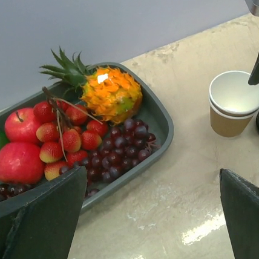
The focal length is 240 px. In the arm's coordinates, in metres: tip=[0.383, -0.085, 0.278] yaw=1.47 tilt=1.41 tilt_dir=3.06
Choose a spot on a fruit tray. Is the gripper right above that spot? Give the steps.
Fruit tray: pixel (166, 125)
Spot straight below the gripper: (175, 239)
Offset right in the picture ≈ -0.009 m
Offset up in the picture ≈ 0.183 m
Picture right, in the arm's axes = (cos(yaw), sin(yaw)) = (cos(1.47), sin(1.47)) = (0.101, 0.995)
Picture up, in the arm's axes = (-sin(yaw), cos(yaw)) = (-0.995, 0.101)
Move = offset right · picture right + offset up · picture up = -0.009 · (0.101, 0.995) + 0.183 · (-0.995, 0.101) = (-0.183, 0.010) m
New position = tip + move = (0.383, -0.085) + (-0.183, 0.010) = (0.200, -0.075) m
Distance to move = √((-0.183)² + 0.010²) = 0.183 m
Lined up (within 0.02 m)? 0.183 ≥ 0.02, so no
